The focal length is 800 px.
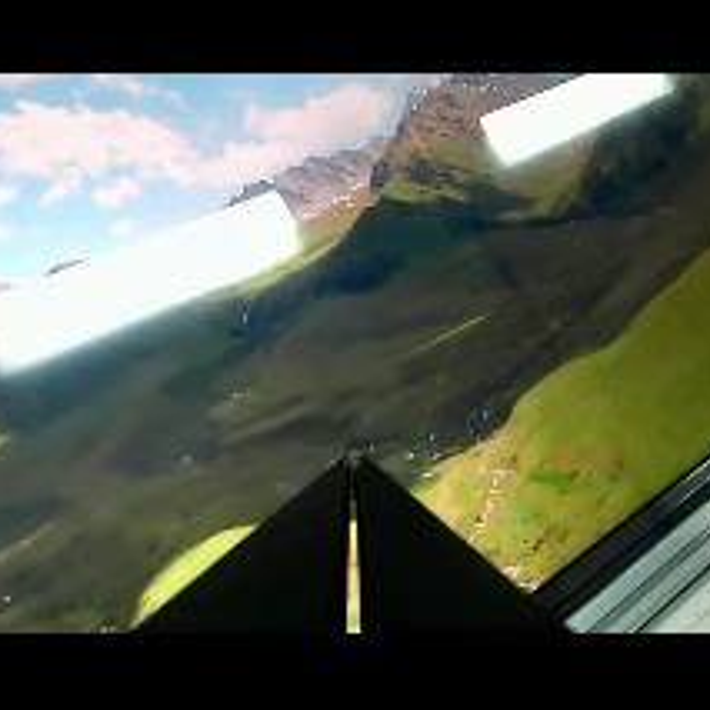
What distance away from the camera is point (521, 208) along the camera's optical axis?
67.9 cm

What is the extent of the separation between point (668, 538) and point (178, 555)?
0.38 metres

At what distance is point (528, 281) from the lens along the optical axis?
658 millimetres

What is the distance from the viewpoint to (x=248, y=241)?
584 millimetres

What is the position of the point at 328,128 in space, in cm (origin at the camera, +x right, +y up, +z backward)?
(-2.1, 17.9, -63.4)

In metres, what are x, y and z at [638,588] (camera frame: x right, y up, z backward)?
(0.214, -0.176, -0.608)

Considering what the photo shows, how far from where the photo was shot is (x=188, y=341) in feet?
1.81

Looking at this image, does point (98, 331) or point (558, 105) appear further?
point (558, 105)

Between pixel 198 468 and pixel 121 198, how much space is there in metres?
0.20

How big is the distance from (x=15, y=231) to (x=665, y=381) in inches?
20.35

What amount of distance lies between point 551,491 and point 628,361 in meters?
0.14

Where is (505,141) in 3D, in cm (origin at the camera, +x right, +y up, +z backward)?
(12.9, 18.3, -69.4)

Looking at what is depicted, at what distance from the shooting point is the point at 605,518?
2.020 feet

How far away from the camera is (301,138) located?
62.3 cm

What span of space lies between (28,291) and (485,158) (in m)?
0.38

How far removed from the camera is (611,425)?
64.4 centimetres

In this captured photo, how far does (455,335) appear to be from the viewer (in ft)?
2.04

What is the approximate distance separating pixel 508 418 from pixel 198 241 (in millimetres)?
266

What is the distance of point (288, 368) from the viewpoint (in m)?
0.57

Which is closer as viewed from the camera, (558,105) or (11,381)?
(11,381)
